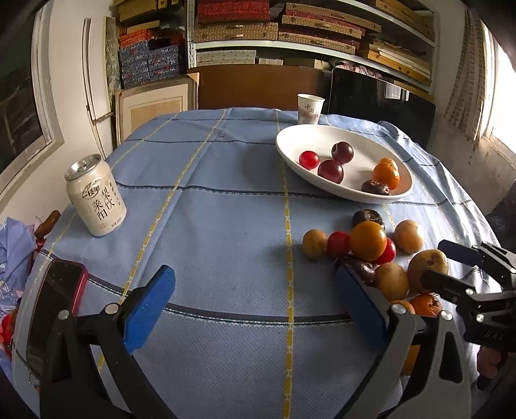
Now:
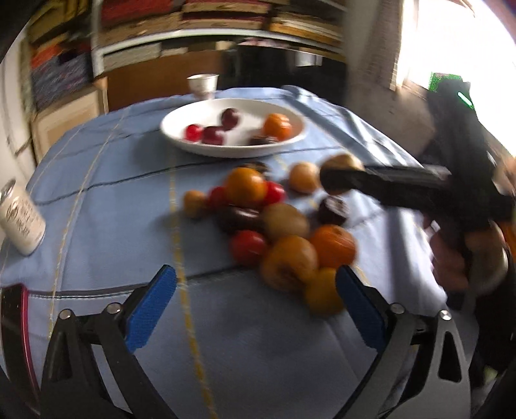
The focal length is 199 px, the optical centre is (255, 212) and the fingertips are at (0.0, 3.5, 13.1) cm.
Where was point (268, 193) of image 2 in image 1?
[385, 250]
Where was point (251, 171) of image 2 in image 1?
[377, 226]
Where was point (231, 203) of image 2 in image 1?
[351, 252]
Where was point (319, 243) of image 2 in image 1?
[419, 309]
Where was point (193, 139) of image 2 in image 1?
[309, 167]
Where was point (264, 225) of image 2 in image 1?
[378, 282]
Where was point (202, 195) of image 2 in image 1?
[324, 237]
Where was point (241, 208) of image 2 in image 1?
[361, 260]
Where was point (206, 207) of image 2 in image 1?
[325, 250]
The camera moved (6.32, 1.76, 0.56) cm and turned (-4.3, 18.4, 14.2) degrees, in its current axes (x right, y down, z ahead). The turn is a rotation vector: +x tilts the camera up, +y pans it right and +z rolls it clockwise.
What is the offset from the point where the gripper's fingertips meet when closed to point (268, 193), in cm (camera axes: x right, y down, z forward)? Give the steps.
Match in image 1: (385, 250)
Lens distortion: too large to triangulate
Estimated depth ≈ 20.0 cm
Right of the camera = (x - centre x) · depth / focal length = (268 - 255) · 20.0 / 199 = 1.3 cm
Down from the camera = (y - centre y) · depth / focal length = (193 - 212) · 20.0 / 199 = -1.9 cm
Offset = (right, down, depth) - fingertips = (1.3, -1.9, 20.0) - (0.0, 3.5, 13.1) = (1.3, -5.4, 6.9) cm
Would closing now pinch that exact spot? no
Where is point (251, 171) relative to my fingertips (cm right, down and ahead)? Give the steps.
Match in image 1: (377, 226)
Lens distortion: too large to triangulate
Estimated depth ≈ 18.3 cm
Right of the camera = (x - centre x) · depth / focal length = (251 - 255) · 18.3 / 199 = -0.4 cm
Down from the camera = (y - centre y) · depth / focal length = (171 - 212) · 18.3 / 199 = -3.8 cm
Offset = (right, down, depth) - fingertips = (-0.4, -3.8, 18.3) - (0.0, 3.5, 13.1) = (-0.4, -7.3, 5.2) cm
Would closing now pinch that exact spot? no
